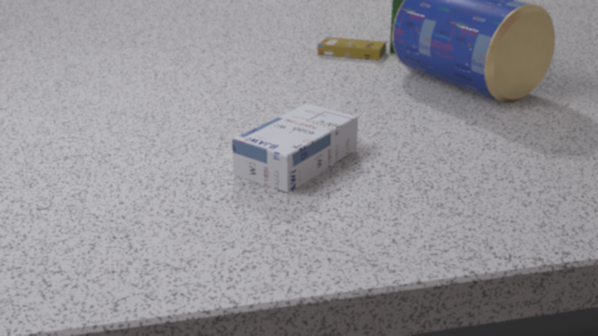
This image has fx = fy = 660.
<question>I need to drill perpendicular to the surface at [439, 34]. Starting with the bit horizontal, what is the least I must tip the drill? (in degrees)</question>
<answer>16°</answer>
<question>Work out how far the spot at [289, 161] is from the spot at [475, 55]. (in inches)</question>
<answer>7.5 inches</answer>
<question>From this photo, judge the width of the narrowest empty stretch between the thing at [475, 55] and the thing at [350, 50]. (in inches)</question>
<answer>1.4 inches</answer>
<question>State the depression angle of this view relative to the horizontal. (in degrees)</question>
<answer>26°</answer>
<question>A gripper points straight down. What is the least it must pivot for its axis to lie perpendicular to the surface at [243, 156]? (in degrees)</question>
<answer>90°</answer>
